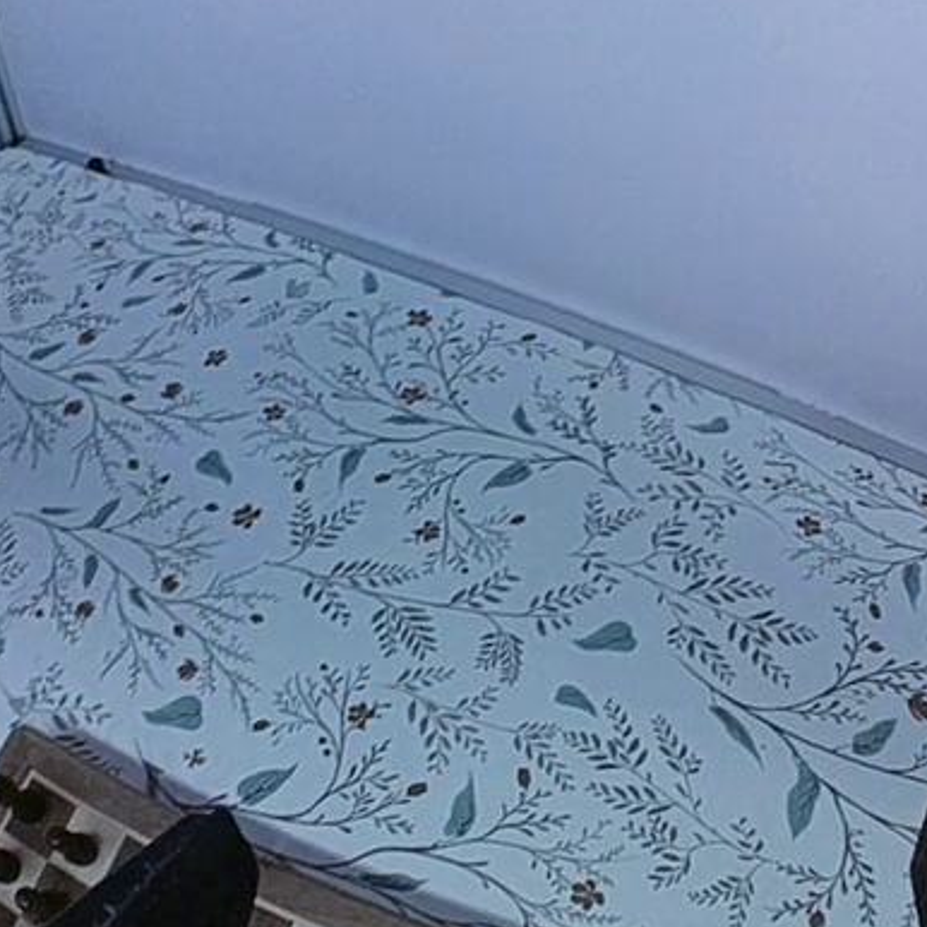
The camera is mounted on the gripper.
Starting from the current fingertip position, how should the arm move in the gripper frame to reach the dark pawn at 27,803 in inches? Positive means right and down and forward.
-9.6, 7.2, 5.2
